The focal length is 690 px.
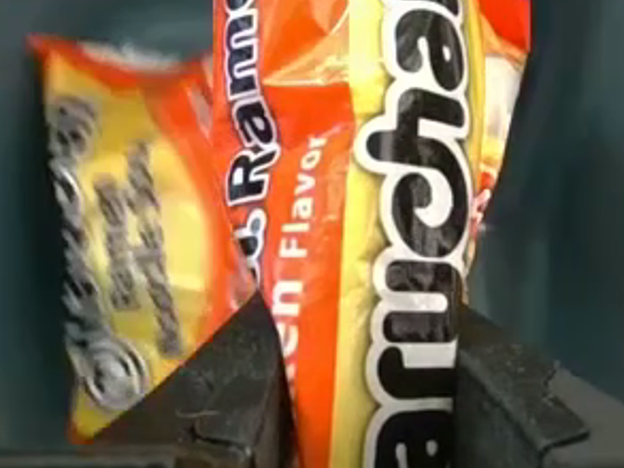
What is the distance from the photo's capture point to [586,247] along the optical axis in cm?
19.7

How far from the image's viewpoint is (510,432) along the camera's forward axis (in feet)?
0.23

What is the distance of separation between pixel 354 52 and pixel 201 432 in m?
0.05

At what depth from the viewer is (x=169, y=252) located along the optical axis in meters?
0.17

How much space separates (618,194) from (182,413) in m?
0.15

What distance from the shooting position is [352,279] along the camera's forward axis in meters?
0.08

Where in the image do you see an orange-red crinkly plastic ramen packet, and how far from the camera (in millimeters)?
(371, 203), 83 millimeters

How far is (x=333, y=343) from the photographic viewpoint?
0.08 metres

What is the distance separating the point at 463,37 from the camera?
9.0cm

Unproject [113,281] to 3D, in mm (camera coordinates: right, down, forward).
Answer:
(-52, 12, 180)

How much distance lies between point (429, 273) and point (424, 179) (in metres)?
0.01

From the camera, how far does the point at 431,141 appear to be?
85mm

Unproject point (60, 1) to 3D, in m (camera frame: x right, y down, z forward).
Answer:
(-0.071, -0.066, 0.188)

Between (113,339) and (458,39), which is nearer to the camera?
(458,39)

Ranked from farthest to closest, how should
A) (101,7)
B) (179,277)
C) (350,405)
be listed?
(101,7) → (179,277) → (350,405)

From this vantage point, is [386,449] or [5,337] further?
[5,337]

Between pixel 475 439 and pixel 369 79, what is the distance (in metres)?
0.04

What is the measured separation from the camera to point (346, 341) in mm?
80
